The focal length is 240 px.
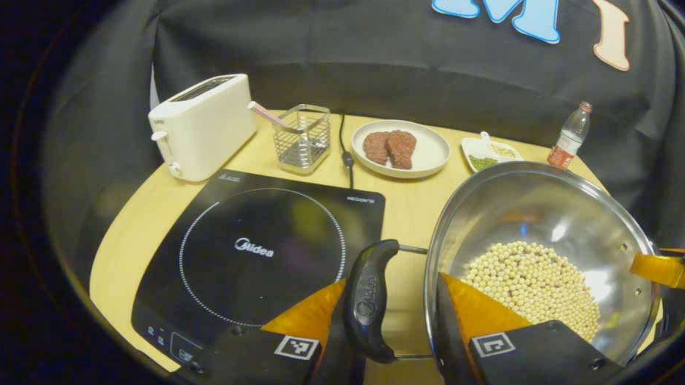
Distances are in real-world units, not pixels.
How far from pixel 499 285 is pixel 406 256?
11.8cm

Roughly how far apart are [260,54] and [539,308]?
2.416 feet

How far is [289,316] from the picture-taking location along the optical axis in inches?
3.83

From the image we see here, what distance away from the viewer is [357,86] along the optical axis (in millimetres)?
506

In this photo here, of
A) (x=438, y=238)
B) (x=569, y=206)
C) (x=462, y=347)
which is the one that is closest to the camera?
(x=462, y=347)

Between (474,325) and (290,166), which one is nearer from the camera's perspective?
(474,325)

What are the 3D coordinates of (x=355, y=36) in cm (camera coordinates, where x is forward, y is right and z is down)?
(40.3, 0.8, -37.8)

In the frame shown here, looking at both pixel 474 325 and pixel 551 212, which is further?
pixel 551 212

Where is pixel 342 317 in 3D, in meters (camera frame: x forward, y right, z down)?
(0.099, -0.003, 0.068)

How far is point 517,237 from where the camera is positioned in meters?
0.20

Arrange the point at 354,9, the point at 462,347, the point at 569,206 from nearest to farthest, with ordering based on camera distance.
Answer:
the point at 462,347, the point at 569,206, the point at 354,9

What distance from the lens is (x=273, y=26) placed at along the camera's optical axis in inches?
16.13

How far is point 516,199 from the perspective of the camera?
0.20 meters

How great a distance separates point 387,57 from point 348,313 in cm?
53.1

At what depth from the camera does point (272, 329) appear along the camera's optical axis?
0.09 meters

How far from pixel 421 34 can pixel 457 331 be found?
54.9 centimetres

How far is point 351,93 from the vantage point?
0.53m

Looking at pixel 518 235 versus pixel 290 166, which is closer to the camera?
pixel 518 235

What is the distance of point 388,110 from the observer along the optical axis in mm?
546

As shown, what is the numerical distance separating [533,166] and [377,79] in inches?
16.72

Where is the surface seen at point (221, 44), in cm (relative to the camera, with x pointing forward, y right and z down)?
(45.3, -35.8, -42.6)

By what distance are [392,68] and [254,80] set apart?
1.191 feet

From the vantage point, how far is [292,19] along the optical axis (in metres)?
0.39
